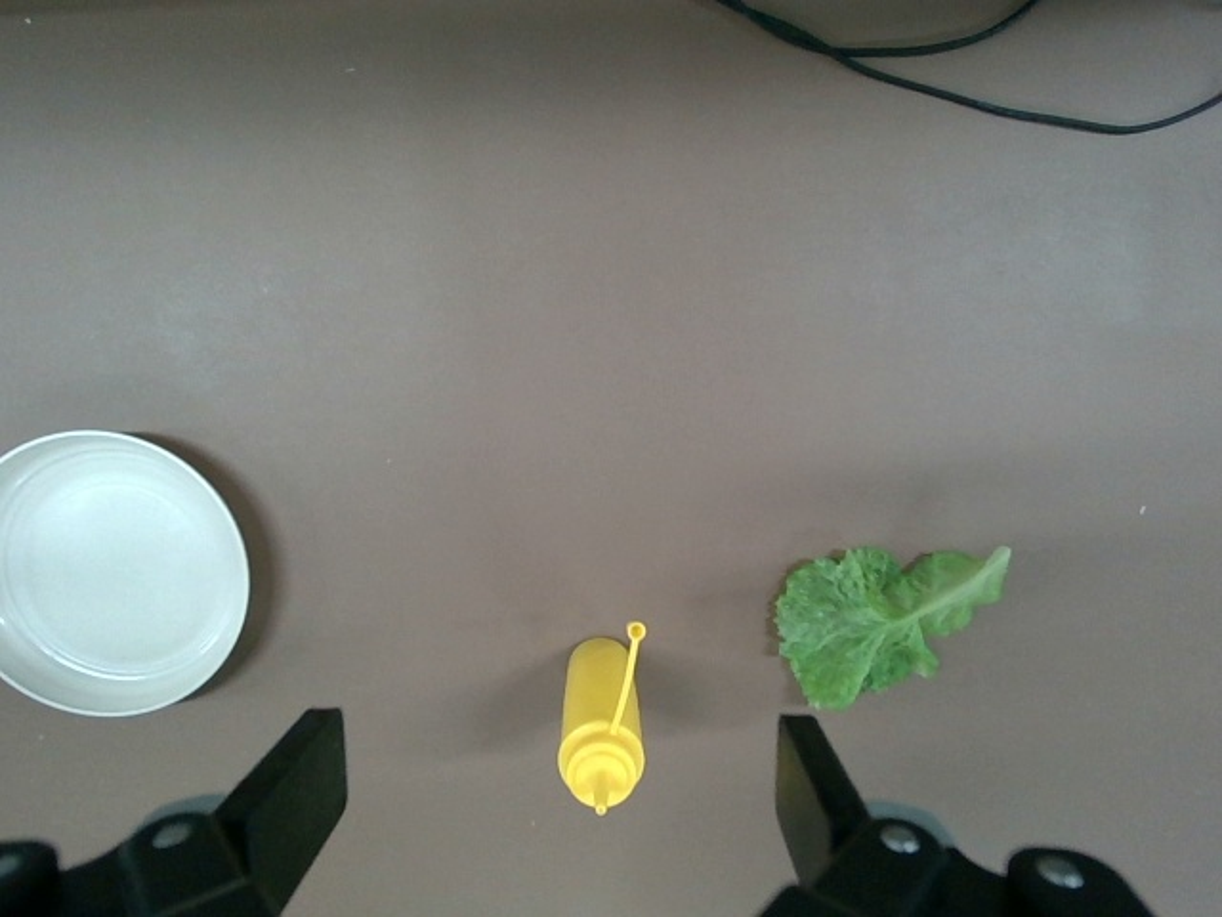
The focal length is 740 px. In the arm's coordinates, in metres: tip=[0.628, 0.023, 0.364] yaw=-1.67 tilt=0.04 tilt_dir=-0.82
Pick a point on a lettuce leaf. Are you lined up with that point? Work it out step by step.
Lettuce leaf: at (860, 616)
Going straight down, the gripper lands at: (582, 501)
Error right in the picture ≈ 0.197 m
Error up in the picture ≈ -0.084 m
Picture right, in the arm's axes = (cos(yaw), sin(yaw)) = (cos(-1.67), sin(-1.67)) = (-0.099, -0.995)
Picture up, in the arm's axes = (-sin(yaw), cos(yaw)) = (0.995, -0.099)
Move = error right × picture right + error up × picture up = 0.197 × (-0.099, -0.995) + (-0.084) × (0.995, -0.099) = (-0.103, -0.188) m
New position = tip + move = (0.628, 0.023) + (-0.103, -0.188) = (0.525, -0.165) m
Length of the move = √((-0.103)² + (-0.188)²) = 0.214 m
Lined up (within 0.02 m)? 0.214 ≥ 0.02, so no
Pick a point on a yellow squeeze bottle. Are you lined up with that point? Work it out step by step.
Yellow squeeze bottle: at (600, 755)
Going straight down, the gripper lands at: (582, 501)
Error right in the picture ≈ 0.009 m
Error up in the picture ≈ -0.120 m
Picture right, in the arm's axes = (cos(yaw), sin(yaw)) = (cos(-1.67), sin(-1.67)) = (-0.099, -0.995)
Picture up, in the arm's axes = (-sin(yaw), cos(yaw)) = (0.995, -0.099)
Move = error right × picture right + error up × picture up = 0.009 × (-0.099, -0.995) + (-0.120) × (0.995, -0.099) = (-0.120, 0.003) m
New position = tip + move = (0.628, 0.023) + (-0.120, 0.003) = (0.508, 0.026) m
Length of the move = √((-0.120)² + 0.003²) = 0.120 m
Lined up (within 0.02 m)? 0.120 ≥ 0.02, so no
